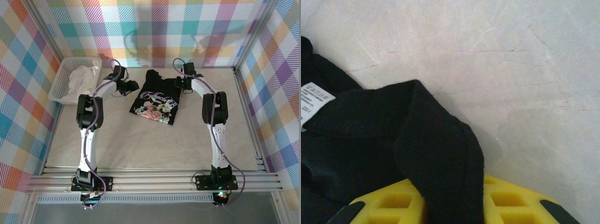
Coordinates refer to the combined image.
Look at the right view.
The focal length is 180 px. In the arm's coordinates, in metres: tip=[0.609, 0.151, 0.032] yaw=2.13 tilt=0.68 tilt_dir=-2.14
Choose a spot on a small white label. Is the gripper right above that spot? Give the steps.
Small white label: pixel (314, 100)
Spot straight below the gripper: (451, 181)
Error right in the image ≈ -0.092 m
Error up in the image ≈ 0.048 m
Image right, in the arm's axes = (cos(yaw), sin(yaw)) = (cos(2.13), sin(2.13)) = (-0.531, 0.848)
Image up, in the arm's axes = (-sin(yaw), cos(yaw)) = (-0.848, -0.531)
Move = error right × image right + error up × image up = -0.092 × (-0.531, 0.848) + 0.048 × (-0.848, -0.531) = (0.008, -0.104) m
Target = tip + move = (0.609, 0.151) + (0.008, -0.104) = (0.617, 0.047) m
Length of the move = √(0.008² + (-0.104)²) = 0.104 m
Lined up (within 0.02 m)? 0.104 ≥ 0.02, so no
